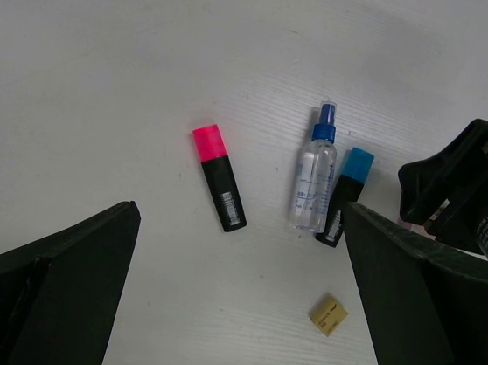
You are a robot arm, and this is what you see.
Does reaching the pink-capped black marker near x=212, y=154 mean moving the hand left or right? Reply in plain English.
Should be left.

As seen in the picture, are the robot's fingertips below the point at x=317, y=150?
Yes.

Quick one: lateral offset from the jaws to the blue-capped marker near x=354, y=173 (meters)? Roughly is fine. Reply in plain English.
0.11 m to the right, approximately.

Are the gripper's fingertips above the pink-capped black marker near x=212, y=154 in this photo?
No.

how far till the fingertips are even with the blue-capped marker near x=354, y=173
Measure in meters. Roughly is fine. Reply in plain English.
0.14 m along the approach axis.

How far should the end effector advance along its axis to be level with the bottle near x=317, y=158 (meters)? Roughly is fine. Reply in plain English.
Around 0.14 m to go.

